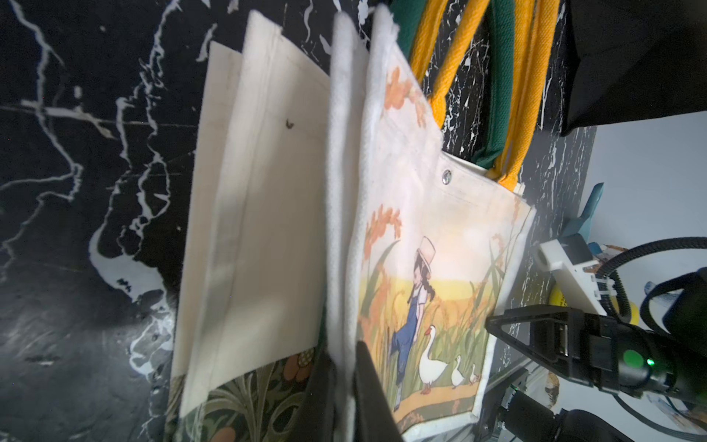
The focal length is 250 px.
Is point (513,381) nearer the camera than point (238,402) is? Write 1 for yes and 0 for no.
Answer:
0
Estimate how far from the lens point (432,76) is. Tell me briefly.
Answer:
Close to 19.7 centimetres.
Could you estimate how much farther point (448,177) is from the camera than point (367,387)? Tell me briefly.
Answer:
by 13.7 centimetres
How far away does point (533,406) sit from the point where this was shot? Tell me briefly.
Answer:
I'd say 39.9 centimetres.
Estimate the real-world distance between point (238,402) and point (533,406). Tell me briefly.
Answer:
Estimated: 48.7 centimetres.
